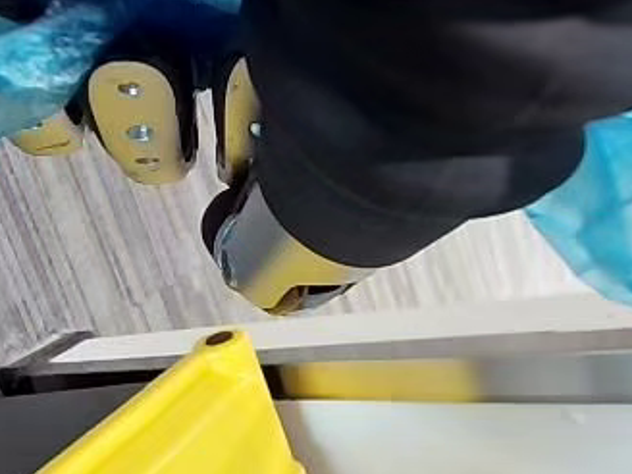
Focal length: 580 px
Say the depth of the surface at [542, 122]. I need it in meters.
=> ~0.064 m
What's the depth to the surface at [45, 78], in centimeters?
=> ~10.9 cm
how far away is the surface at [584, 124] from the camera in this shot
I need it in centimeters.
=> ~6.6 cm
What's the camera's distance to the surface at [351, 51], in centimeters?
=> ~6.1 cm
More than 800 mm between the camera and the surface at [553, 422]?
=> no
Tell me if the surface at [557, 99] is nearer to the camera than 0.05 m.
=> no
